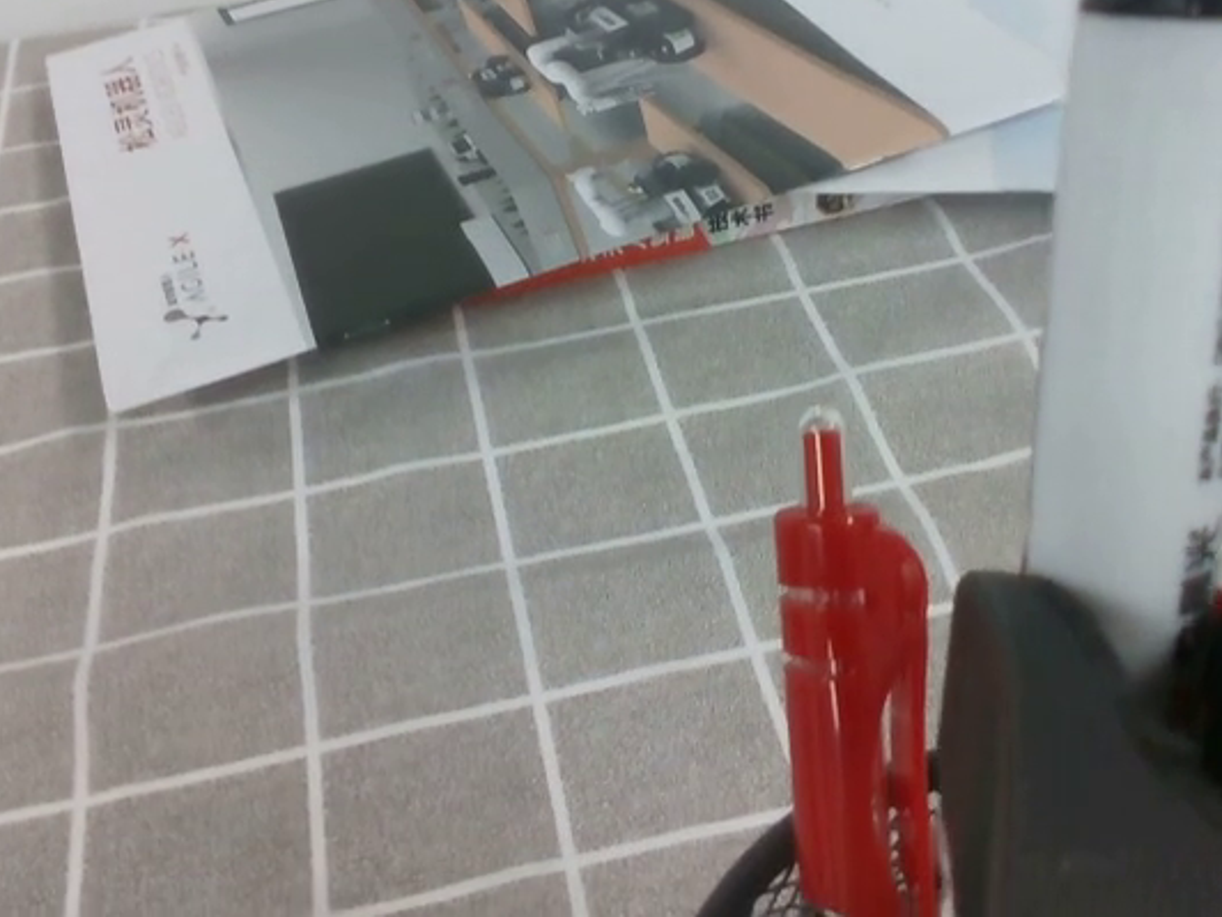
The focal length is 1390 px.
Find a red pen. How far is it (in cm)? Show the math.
Position in the image: (853, 690)
Edges: (783, 673), (927, 664)
Size in the image = sqrt((927 - 783)**2 + (673 - 664)**2) = 144 px
Real size ~ 1.5 cm
Depth = focal length * real size / size in the image = 1390 * 1.5 / 144 = 14.5 cm
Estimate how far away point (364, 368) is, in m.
0.38
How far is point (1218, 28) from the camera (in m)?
0.09
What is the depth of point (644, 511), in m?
0.34
